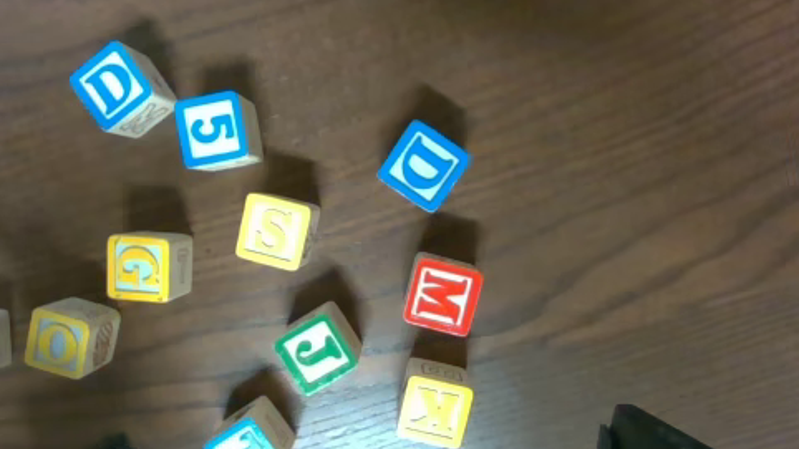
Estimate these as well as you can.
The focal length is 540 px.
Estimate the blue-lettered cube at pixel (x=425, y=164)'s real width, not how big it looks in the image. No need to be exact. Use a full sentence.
Width-wise, the blue-lettered cube at pixel (x=425, y=164) comes in at 3 centimeters.
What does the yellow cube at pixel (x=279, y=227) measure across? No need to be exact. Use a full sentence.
The width of the yellow cube at pixel (x=279, y=227) is 3 centimeters.
